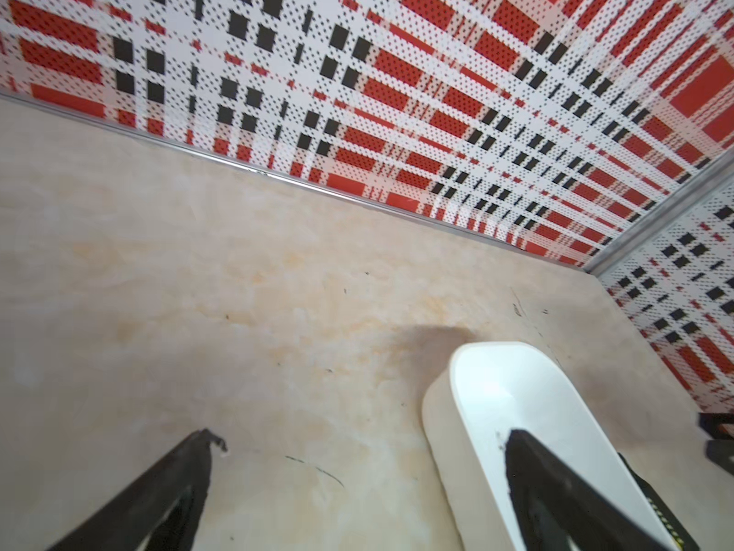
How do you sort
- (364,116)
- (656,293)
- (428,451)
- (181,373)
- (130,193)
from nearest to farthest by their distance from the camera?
(181,373) < (428,451) < (130,193) < (364,116) < (656,293)

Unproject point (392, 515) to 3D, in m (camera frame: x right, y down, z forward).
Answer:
(0.018, 0.167, 0.231)

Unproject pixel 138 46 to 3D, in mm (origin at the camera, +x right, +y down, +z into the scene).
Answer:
(-252, -235, 328)

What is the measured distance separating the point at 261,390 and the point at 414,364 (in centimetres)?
16.0

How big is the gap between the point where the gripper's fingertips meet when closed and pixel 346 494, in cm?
16.4

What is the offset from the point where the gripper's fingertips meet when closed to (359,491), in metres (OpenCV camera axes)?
(-0.001, 0.100, 0.136)

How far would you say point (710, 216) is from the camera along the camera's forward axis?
0.644 metres

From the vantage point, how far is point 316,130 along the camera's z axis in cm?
44.7

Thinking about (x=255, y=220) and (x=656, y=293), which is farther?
(x=656, y=293)

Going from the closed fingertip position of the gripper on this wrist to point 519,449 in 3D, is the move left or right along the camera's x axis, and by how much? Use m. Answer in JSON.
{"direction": "right", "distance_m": 0.047}

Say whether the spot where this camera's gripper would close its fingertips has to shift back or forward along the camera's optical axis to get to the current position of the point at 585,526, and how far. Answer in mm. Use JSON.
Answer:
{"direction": "back", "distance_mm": 30}

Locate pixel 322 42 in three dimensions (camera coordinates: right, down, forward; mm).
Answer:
(-54, -263, 368)

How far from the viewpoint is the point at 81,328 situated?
212 mm

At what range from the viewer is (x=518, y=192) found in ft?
2.016

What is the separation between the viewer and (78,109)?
13.92 inches

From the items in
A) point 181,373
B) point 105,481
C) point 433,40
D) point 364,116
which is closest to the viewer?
point 105,481

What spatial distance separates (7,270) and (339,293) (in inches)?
10.45

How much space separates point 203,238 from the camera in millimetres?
308

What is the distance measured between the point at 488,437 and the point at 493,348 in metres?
0.084

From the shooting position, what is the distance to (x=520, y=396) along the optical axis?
1.154 ft

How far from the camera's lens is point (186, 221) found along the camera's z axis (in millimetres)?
312

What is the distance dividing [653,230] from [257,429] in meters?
0.886

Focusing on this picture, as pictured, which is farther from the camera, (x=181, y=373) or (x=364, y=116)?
(x=364, y=116)

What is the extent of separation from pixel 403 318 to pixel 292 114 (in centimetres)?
30.0

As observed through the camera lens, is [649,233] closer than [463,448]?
No

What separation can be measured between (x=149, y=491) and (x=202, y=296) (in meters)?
0.225

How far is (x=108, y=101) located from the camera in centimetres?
35.6
